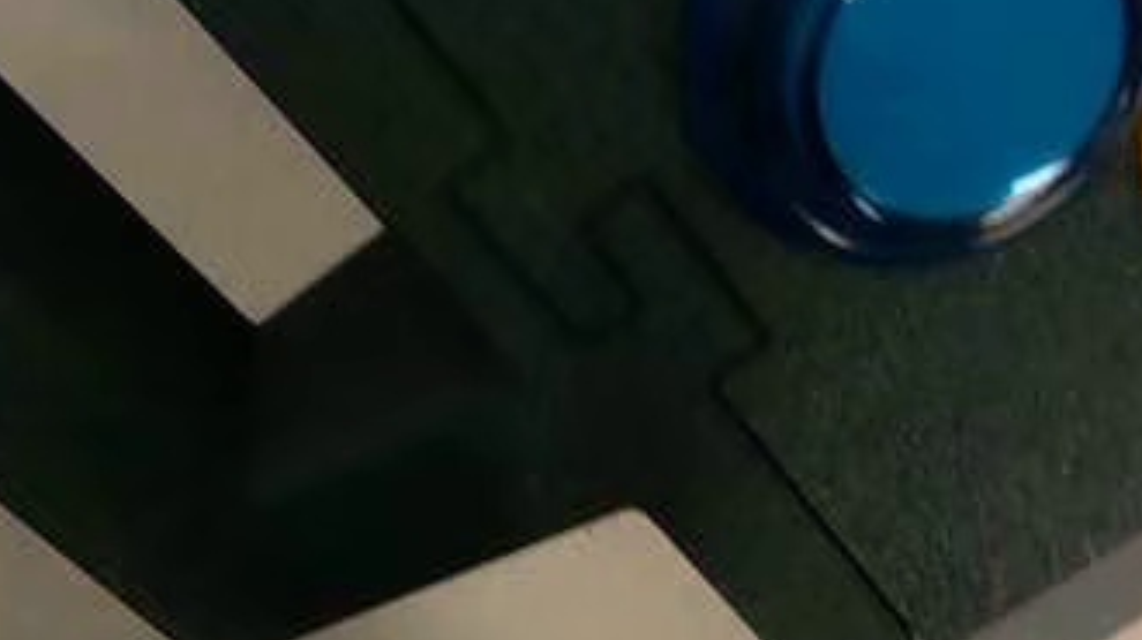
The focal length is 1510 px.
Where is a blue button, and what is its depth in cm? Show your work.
Location: (974, 25)
Endpoints: (818, 60), (1122, 60)
Apparent size = 1122 - 818 = 304 px
True size ≈ 2.1 cm
Distance from the camera = focal length × true size / apparent size = 1510 × 2.1 / 304 = 10.4 cm
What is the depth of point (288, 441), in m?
0.125
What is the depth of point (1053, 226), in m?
0.114
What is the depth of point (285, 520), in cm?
12.2
